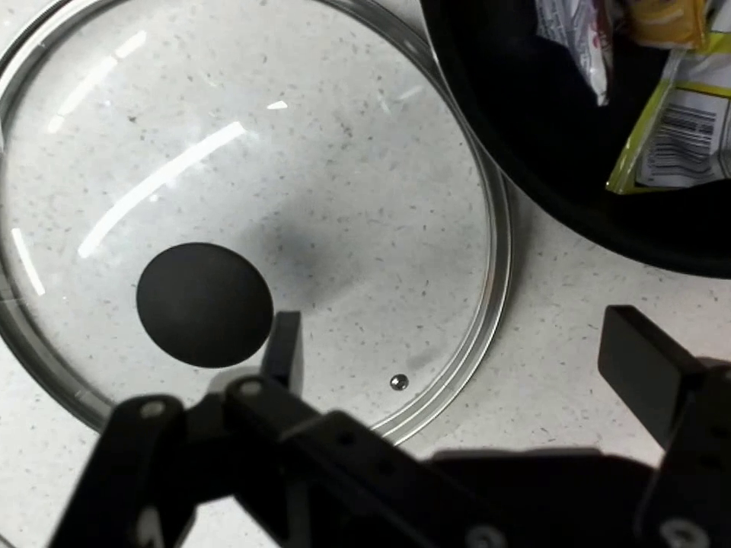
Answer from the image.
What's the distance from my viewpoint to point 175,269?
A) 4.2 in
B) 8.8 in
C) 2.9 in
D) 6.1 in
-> B
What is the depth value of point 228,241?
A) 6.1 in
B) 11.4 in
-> B
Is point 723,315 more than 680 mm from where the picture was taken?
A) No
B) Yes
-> A
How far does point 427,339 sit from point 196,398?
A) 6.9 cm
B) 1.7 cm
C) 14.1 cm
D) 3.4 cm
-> C
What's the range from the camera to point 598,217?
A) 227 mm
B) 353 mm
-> A
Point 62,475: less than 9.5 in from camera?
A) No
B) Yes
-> A
